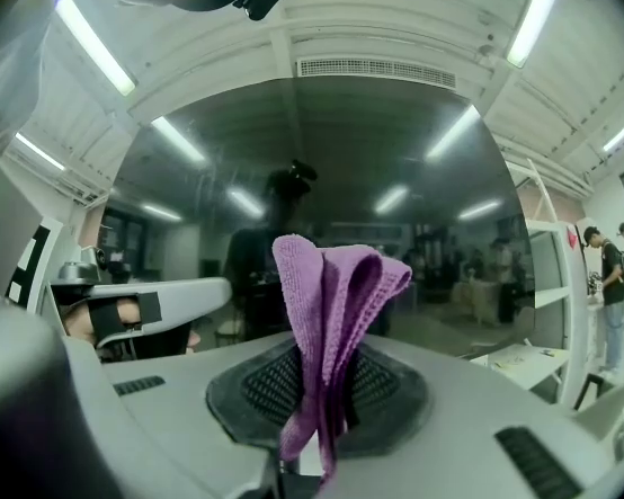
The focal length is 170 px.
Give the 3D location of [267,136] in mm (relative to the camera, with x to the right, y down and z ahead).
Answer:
(-539, -1334, 1773)

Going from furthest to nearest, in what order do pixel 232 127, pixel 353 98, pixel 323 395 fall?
pixel 232 127
pixel 353 98
pixel 323 395

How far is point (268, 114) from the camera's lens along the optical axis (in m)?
1.489

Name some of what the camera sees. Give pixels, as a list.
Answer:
- cloth (332, 304)

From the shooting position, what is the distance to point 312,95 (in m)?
1.296

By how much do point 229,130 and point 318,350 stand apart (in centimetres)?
234.7

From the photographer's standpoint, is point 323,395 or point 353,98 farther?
point 353,98

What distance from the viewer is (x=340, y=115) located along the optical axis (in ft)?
4.944

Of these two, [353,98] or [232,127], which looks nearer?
[353,98]

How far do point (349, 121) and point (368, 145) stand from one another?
17.38 inches

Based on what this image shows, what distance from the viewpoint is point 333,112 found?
1.475 meters

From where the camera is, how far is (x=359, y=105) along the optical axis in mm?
1367

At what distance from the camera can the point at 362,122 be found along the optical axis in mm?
1564

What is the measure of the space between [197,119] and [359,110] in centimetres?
180.1

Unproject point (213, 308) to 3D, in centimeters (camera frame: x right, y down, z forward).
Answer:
(-7.6, 4.5, 11.8)

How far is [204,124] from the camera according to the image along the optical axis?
5.010 ft

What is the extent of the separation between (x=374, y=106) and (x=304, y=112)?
72.3cm

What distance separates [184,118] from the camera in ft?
4.593
